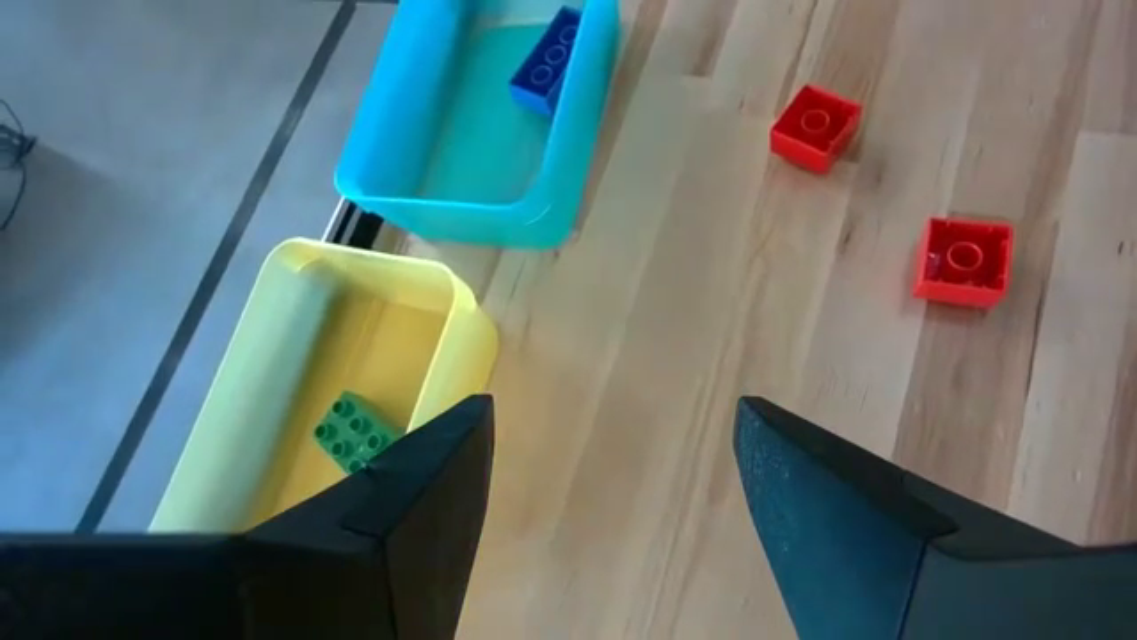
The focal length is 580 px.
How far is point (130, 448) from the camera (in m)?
1.581
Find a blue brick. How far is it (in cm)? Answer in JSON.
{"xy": [539, 79], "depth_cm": 34.2}
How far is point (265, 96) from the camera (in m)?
1.894
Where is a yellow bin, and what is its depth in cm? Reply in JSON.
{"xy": [365, 322], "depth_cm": 35.6}
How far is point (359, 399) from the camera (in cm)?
32.5
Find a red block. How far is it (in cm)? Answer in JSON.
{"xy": [814, 127], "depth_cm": 28.8}
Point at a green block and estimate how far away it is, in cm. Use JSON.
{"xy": [352, 434], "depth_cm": 31.3}
